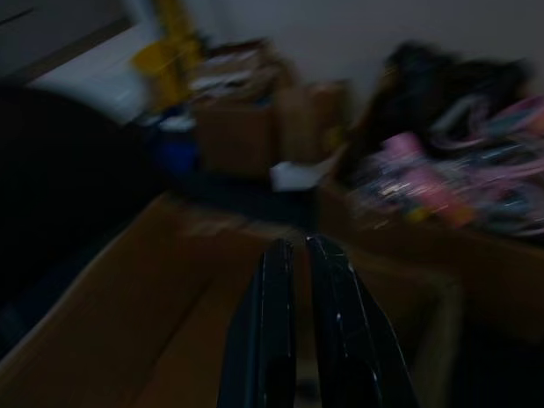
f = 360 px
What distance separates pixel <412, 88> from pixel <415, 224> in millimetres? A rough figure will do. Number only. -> 336
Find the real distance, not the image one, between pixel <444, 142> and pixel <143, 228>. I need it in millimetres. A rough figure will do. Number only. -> 593
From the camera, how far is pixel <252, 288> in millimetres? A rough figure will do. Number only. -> 81
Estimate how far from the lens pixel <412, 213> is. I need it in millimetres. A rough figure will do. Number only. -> 603
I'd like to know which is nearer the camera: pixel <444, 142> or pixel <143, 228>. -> pixel <143, 228>
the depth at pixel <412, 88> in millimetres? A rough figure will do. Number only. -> 774
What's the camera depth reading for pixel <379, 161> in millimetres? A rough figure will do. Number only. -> 655
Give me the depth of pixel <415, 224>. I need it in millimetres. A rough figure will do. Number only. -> 613
